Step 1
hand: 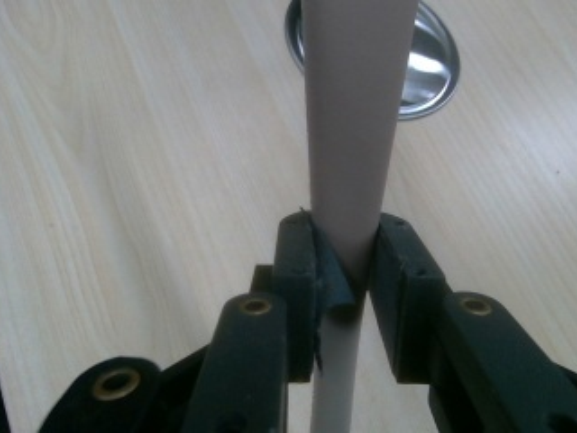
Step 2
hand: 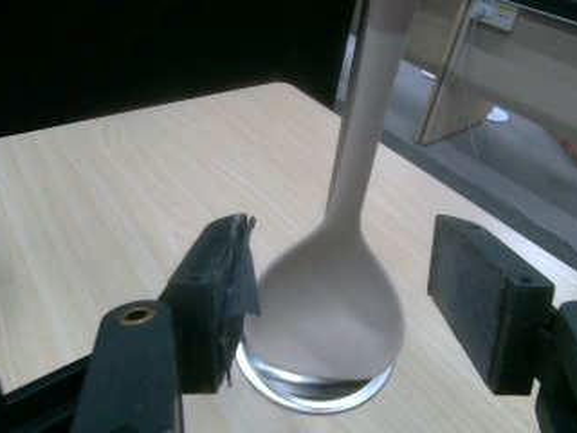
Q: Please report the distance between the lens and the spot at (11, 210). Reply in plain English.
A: It's about 17.1 inches away.
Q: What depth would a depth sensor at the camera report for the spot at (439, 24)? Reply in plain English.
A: 64.5 inches from the camera.
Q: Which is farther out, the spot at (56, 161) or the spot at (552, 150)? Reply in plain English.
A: My answer is the spot at (552, 150).
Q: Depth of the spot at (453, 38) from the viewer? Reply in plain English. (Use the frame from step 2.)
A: Estimated at 62.7 inches.
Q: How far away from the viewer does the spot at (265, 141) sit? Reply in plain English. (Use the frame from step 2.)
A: Roughly 23.2 inches.
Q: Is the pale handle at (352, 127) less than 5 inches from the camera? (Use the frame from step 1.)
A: Yes.
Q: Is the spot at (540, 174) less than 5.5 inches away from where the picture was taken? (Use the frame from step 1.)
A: No.
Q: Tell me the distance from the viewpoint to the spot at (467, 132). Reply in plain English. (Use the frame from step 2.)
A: 82.2 inches, roughly.
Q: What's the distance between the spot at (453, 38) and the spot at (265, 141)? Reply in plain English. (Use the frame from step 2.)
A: 54.5 inches or so.
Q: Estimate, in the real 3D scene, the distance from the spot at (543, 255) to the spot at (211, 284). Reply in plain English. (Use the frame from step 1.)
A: Roughly 9.2 inches.
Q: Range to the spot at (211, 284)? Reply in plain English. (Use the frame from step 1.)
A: 8.9 inches from the camera.
